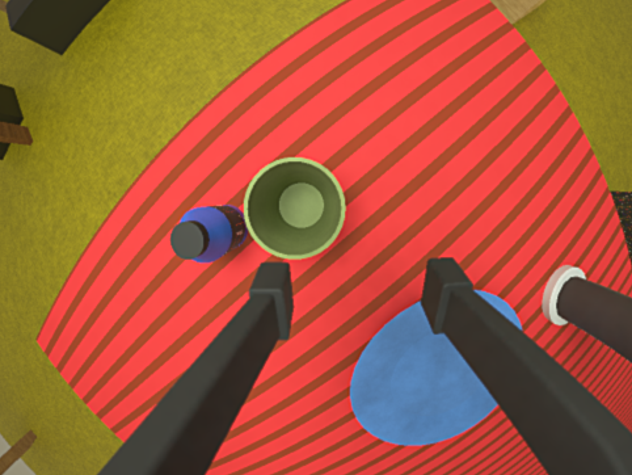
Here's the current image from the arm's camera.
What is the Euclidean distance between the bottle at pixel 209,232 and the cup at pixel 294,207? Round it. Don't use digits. four inches
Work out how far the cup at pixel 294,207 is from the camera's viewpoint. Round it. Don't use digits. twelve inches
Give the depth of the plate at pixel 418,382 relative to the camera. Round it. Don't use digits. thirteen inches
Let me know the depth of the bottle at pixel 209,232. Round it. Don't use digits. nine inches
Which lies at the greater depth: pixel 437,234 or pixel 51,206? pixel 51,206
